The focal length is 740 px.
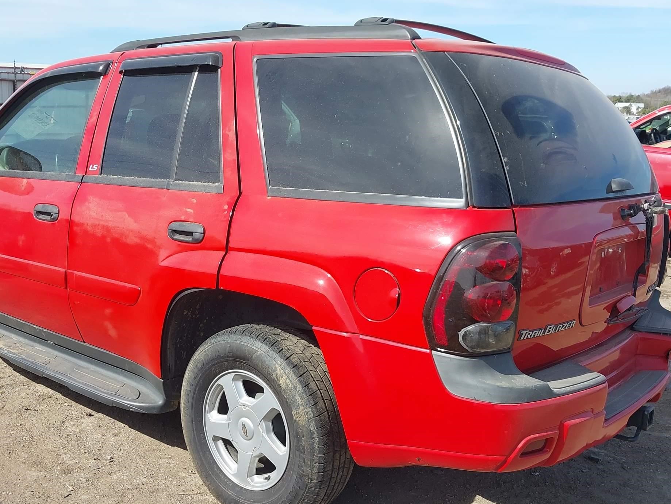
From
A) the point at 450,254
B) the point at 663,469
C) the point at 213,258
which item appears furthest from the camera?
the point at 663,469

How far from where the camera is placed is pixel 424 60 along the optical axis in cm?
272

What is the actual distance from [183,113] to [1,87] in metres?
32.1

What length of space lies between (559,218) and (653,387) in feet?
3.33

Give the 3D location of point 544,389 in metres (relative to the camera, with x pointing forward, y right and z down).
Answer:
(2.51, 0.70, 0.46)

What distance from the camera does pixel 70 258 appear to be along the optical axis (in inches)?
141

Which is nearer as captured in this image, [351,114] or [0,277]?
[351,114]

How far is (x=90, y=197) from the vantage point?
3.51 m

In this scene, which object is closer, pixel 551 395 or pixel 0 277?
pixel 551 395

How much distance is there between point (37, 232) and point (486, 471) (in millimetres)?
2514

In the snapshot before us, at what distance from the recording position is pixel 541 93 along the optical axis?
298 centimetres

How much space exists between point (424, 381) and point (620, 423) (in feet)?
2.95

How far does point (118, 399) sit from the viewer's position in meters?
3.36

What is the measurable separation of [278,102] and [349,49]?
0.36 metres

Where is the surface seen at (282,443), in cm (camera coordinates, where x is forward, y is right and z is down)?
(297, -22, 78)

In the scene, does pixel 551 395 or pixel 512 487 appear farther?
pixel 512 487

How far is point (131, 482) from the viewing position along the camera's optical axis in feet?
10.9

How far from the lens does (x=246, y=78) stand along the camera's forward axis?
3.13 m

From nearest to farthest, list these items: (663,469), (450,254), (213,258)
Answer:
1. (450,254)
2. (213,258)
3. (663,469)

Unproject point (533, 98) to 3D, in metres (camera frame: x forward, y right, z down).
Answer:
(2.90, 0.76, -0.59)

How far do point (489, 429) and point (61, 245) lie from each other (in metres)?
2.31

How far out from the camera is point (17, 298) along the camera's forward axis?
4003 millimetres

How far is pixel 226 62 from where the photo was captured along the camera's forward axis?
3.20 meters
